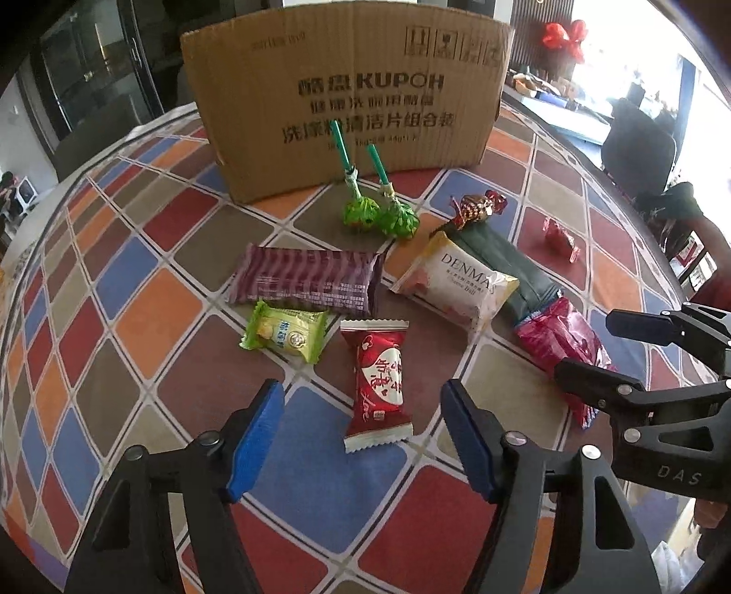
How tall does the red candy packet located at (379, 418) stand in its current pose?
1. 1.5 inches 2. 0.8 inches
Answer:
2. 0.8 inches
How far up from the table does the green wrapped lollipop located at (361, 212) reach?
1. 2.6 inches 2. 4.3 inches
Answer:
1. 2.6 inches
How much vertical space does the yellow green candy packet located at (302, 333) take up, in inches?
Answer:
0.6 inches
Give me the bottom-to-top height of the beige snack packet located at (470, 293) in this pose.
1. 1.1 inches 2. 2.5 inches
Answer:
1. 1.1 inches
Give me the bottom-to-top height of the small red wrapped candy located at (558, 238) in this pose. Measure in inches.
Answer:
0.7 inches
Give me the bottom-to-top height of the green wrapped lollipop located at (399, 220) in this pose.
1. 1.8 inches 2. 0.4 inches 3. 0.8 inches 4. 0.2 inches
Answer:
1. 1.8 inches
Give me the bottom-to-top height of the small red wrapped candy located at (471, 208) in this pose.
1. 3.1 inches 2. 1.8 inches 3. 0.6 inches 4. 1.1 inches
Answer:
4. 1.1 inches
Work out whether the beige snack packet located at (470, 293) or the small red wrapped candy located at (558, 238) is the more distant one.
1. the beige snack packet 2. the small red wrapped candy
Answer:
2. the small red wrapped candy
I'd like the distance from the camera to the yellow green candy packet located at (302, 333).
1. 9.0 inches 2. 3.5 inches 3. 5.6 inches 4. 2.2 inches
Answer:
3. 5.6 inches
